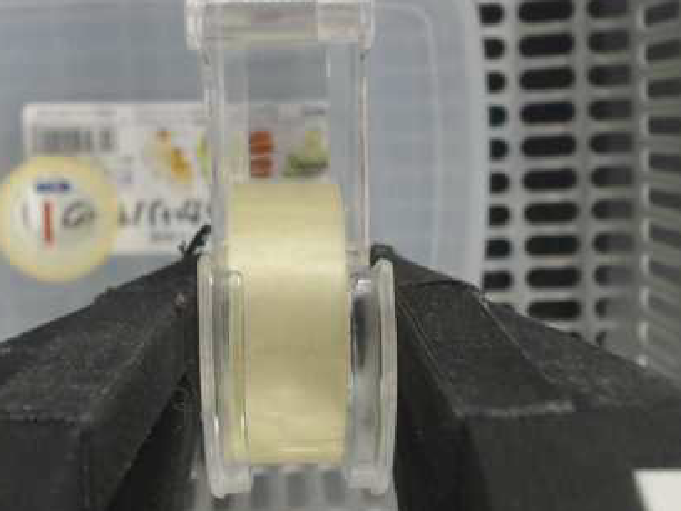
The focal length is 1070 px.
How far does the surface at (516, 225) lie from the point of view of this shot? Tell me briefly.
Looks like 46 cm.
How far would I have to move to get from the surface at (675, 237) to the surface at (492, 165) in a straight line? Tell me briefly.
About 8 cm apart.
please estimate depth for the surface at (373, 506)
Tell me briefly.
It's roughly 42 cm from the lens.
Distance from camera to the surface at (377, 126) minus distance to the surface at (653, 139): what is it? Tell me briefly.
-6 cm.
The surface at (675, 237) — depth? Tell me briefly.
Roughly 43 cm from the viewpoint.
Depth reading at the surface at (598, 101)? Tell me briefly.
The depth is 46 cm.
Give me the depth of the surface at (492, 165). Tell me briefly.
The camera is 46 cm from the surface at (492, 165).
